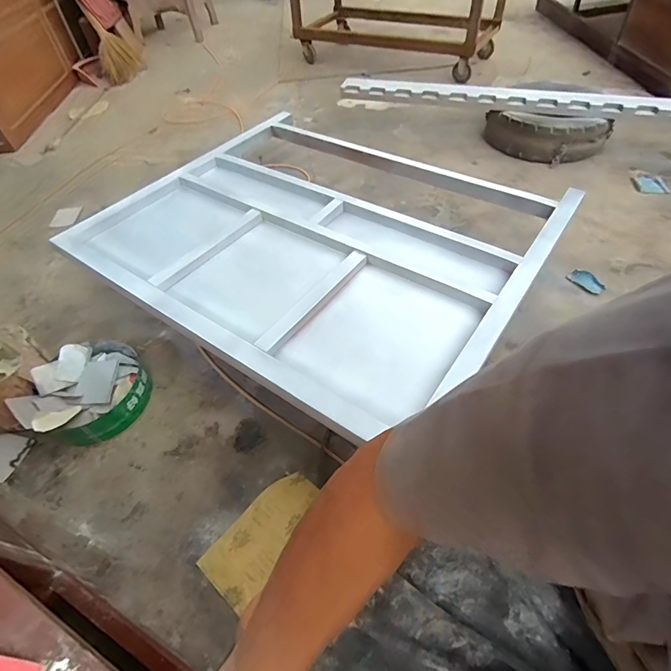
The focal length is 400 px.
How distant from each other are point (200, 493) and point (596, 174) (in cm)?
178.5

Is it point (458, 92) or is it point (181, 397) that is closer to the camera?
point (181, 397)

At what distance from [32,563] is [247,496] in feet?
1.261

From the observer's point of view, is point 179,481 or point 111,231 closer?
point 179,481

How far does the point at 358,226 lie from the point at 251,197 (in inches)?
14.32

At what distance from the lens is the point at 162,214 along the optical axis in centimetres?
123.9

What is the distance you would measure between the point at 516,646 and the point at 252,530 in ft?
1.976

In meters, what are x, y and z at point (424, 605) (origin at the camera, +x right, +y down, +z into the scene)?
(0.085, 0.257, 0.383)

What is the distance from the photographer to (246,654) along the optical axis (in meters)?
0.311

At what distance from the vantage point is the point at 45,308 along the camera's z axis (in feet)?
4.340

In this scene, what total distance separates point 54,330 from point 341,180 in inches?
47.29

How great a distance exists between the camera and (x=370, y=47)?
2390 mm

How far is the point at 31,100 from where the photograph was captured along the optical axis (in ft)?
6.973

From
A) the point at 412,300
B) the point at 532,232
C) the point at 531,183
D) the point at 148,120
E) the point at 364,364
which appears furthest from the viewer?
the point at 148,120

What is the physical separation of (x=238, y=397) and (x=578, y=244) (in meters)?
1.201

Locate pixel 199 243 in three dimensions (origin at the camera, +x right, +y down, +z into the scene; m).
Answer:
(-0.391, -0.264, 1.151)

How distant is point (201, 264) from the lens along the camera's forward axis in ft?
3.573

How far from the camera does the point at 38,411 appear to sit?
0.961 metres

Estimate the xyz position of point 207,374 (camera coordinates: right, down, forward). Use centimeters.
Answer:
(-35.5, 10.8, 111.0)

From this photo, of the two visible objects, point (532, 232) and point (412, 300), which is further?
point (532, 232)

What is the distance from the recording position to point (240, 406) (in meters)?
1.054

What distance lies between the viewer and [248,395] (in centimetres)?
106.5

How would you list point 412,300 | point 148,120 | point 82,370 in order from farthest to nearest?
point 148,120
point 82,370
point 412,300
